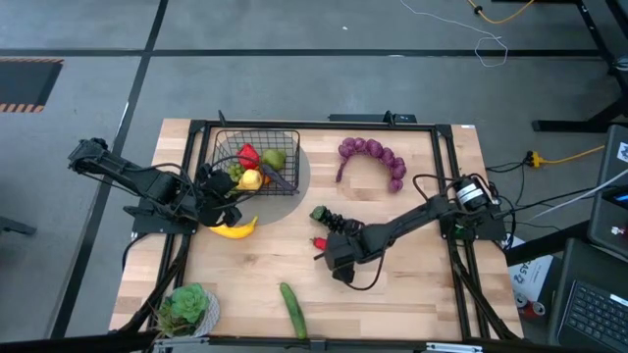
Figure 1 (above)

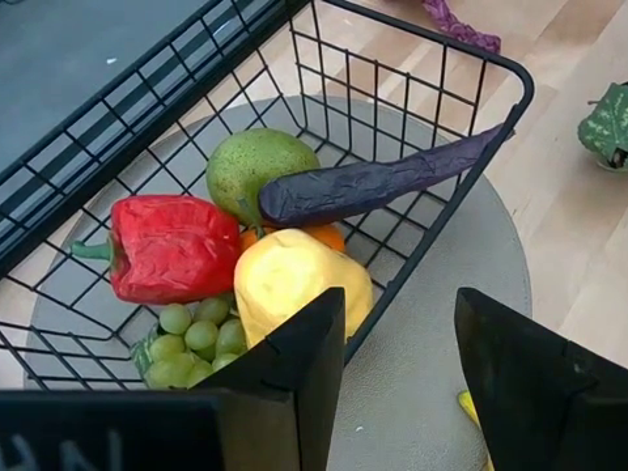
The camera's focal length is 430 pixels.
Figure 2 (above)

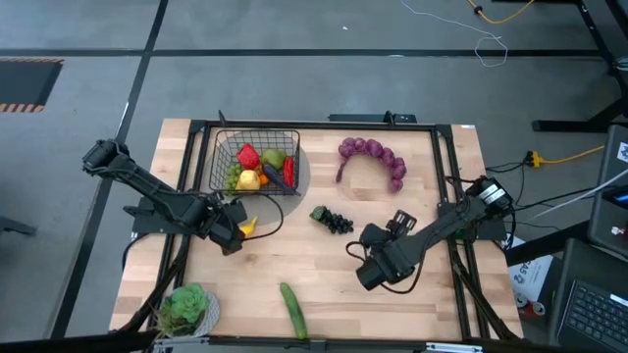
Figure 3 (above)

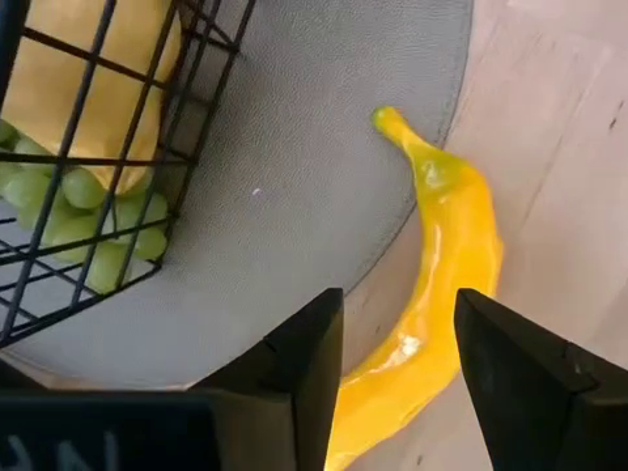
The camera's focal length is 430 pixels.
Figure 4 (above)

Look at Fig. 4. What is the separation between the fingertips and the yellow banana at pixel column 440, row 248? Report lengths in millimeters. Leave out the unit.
59

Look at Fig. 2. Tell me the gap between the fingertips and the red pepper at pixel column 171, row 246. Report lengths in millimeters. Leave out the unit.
189

